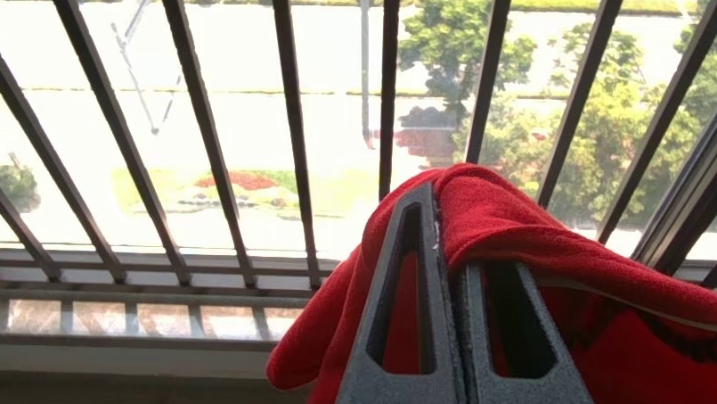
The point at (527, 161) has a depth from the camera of 100 centimeters.
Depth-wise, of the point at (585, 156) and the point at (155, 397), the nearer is the point at (585, 156).
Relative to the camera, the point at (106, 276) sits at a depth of 127 centimeters.
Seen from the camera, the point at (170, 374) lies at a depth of 134 centimeters.
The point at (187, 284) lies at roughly 124 centimeters from the camera.
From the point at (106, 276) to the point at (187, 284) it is 18 centimeters.
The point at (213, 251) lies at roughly 127 centimeters from the camera.
